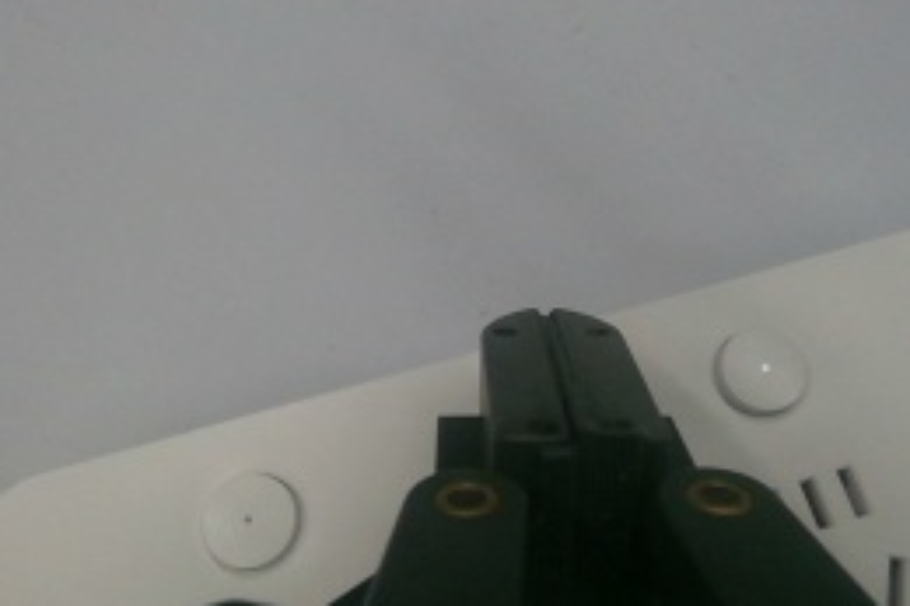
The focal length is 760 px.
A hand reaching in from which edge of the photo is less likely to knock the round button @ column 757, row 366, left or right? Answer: left
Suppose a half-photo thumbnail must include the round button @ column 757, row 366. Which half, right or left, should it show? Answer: right
